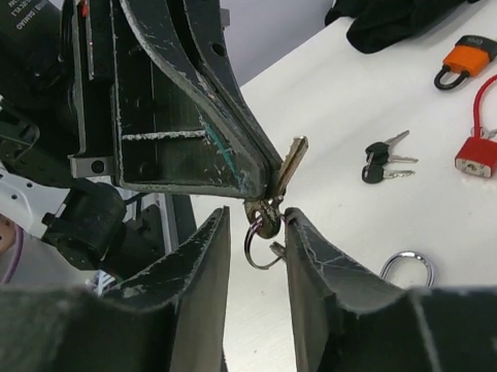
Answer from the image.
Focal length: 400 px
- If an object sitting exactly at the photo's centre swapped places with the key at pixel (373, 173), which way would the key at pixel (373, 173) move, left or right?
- Left
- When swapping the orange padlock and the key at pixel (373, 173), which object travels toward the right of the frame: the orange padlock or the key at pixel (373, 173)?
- The key
